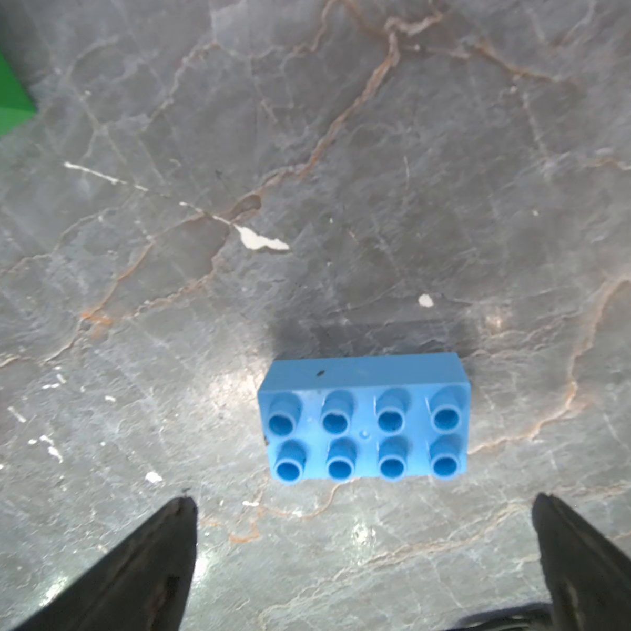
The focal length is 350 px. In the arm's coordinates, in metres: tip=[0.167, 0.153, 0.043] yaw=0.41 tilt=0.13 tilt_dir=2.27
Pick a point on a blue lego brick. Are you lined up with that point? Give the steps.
Blue lego brick: pixel (357, 417)
Where the gripper would land: (371, 474)
Offset right in the picture ≈ -0.004 m
Offset up in the picture ≈ 0.018 m
Picture right, in the arm's axes = (cos(yaw), sin(yaw)) = (cos(0.41), sin(0.41)) = (0.917, 0.399)
Picture up, in the arm's axes = (-sin(yaw), cos(yaw)) = (-0.399, 0.917)
Move = offset right · picture right + offset up · picture up = -0.004 · (0.917, 0.399) + 0.018 · (-0.399, 0.917) = (-0.011, 0.015) m
New position = tip + move = (0.167, 0.153) + (-0.011, 0.015) = (0.156, 0.168) m
Length of the move = √((-0.011)² + 0.015²) = 0.019 m
Lined up (within 0.02 m)? 0.019 < 0.02, so yes
